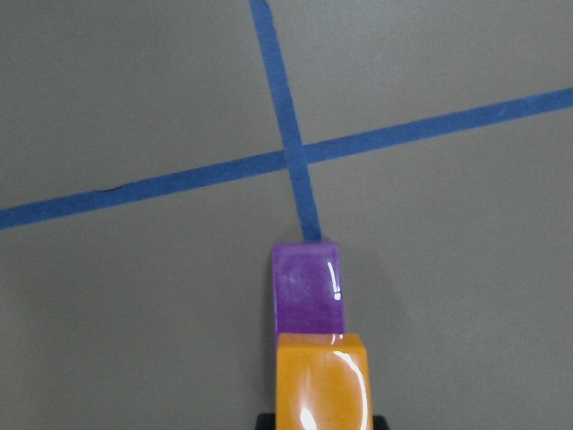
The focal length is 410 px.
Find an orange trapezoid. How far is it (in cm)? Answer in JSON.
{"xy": [321, 381], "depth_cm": 14.6}
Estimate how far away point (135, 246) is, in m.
0.21
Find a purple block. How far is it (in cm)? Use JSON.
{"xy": [306, 287], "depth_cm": 18.9}
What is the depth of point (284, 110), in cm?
21.4
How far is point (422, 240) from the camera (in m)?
0.21
